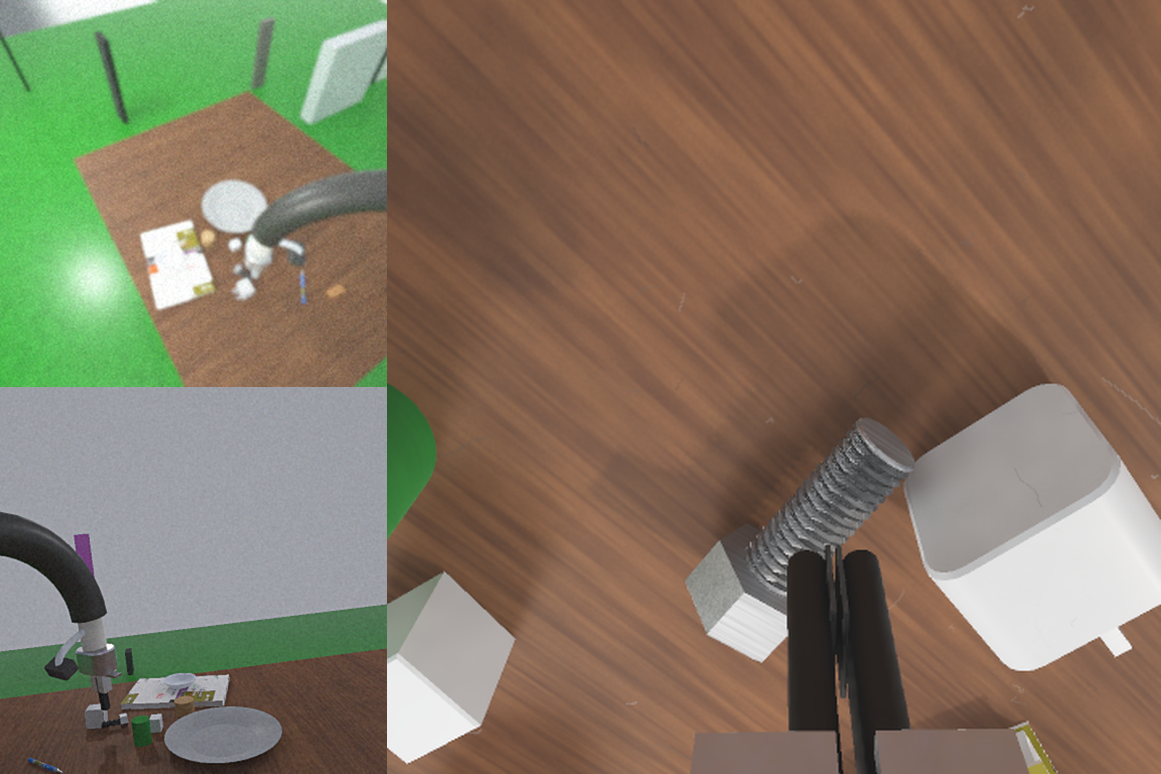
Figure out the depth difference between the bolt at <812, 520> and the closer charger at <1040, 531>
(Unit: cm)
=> about 2.8cm
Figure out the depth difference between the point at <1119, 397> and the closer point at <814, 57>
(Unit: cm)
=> about 3.1cm
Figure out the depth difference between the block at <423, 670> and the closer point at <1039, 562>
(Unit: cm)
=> about 3.1cm
